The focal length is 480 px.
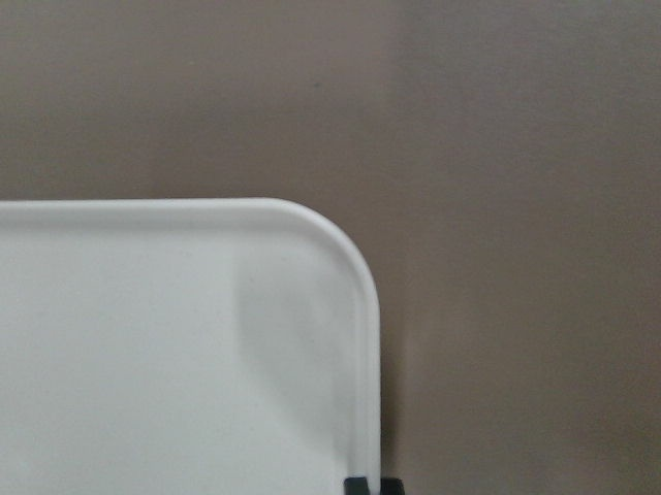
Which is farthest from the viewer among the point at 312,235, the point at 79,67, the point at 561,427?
the point at 79,67

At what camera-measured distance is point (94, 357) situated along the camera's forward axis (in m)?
0.197

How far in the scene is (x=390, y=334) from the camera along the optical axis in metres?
0.243

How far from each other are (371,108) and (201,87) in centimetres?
10.1

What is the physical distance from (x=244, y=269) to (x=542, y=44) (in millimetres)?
161

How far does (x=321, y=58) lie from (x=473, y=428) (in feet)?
0.654

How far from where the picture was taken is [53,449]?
0.644ft

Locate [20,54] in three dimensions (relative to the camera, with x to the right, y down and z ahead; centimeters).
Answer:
(-20.9, -12.9, 31.8)

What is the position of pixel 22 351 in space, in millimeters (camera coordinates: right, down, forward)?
(-129, 44, 198)

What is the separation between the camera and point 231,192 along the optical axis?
0.269m

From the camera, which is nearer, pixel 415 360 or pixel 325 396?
pixel 325 396

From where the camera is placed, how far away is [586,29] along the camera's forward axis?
20.1cm

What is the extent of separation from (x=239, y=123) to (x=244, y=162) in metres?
0.022

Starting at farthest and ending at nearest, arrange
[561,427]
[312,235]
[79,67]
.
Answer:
[79,67] > [561,427] > [312,235]

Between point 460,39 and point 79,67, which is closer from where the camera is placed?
point 460,39

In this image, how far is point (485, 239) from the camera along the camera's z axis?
0.730 ft

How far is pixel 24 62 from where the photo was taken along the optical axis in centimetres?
31.8

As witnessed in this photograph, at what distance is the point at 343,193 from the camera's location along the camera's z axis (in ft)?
0.805

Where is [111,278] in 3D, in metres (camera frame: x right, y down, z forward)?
(-0.092, 0.014, 0.199)

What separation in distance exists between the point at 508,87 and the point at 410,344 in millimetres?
130

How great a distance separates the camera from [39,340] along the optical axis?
0.198 meters

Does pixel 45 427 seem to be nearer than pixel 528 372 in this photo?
Yes

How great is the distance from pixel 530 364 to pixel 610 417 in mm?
39
